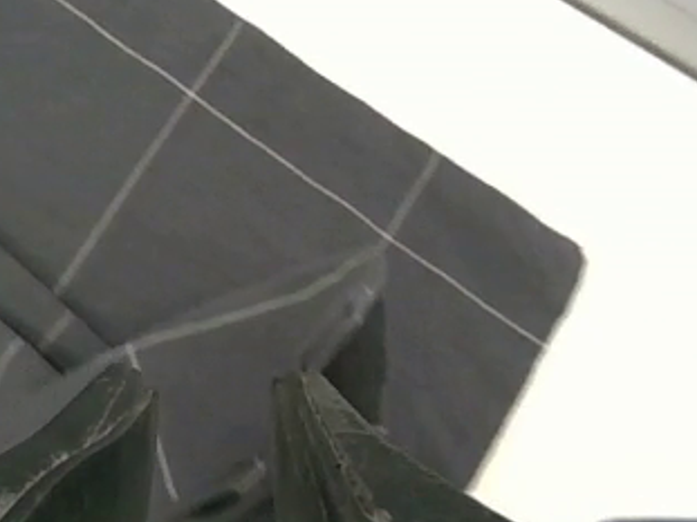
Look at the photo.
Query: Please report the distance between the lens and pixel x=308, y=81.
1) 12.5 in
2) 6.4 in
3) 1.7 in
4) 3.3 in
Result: 1) 12.5 in
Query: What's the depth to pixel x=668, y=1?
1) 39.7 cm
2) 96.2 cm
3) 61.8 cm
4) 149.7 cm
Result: 1) 39.7 cm
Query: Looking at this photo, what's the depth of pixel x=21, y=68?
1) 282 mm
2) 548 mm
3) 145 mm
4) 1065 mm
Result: 1) 282 mm
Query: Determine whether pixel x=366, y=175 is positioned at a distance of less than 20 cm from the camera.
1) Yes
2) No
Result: 2) No
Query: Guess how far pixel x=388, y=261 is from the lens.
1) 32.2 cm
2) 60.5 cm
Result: 1) 32.2 cm
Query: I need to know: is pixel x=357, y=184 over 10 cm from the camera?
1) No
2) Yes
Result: 2) Yes
